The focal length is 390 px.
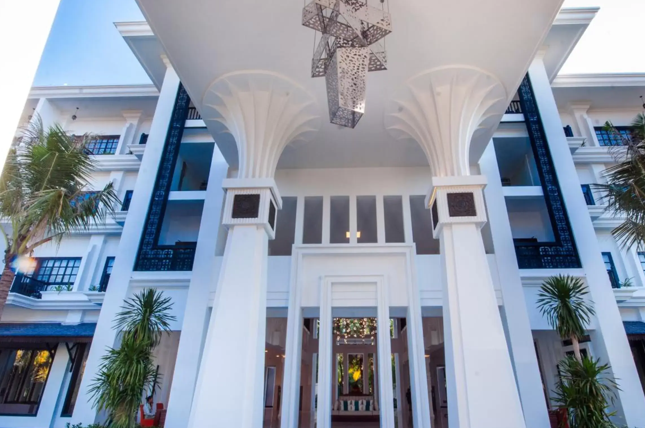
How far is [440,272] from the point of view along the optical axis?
29.5 ft

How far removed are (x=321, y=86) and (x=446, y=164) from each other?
2.67m

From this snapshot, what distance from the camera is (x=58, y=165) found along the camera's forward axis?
7.76m

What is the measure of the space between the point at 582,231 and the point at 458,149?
4.95 m

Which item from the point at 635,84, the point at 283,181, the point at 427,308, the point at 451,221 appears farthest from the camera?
the point at 635,84

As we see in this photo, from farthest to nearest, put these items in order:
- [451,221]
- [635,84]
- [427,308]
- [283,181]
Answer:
[635,84] → [283,181] → [427,308] → [451,221]

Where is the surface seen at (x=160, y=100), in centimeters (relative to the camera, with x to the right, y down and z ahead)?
(-494, -347, 1250)

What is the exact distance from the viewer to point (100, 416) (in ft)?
30.3

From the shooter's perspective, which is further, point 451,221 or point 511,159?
point 511,159

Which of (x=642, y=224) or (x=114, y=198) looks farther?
(x=114, y=198)

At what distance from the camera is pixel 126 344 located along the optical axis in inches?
320

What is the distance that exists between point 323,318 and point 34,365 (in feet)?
30.7

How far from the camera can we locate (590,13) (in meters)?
10.6

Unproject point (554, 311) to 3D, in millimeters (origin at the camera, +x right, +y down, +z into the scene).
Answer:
(5206, 2194, 8317)

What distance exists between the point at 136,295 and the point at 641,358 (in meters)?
13.2

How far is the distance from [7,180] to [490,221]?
1009cm

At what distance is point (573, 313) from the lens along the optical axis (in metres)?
7.71

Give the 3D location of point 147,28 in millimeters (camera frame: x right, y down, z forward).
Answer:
(-5074, -5415, 11967)

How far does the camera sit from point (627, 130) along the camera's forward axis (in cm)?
1275

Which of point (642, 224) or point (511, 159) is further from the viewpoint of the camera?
point (511, 159)

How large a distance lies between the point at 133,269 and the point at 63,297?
11.9ft

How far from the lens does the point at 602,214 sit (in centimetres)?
1091

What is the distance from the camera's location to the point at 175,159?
1167 cm
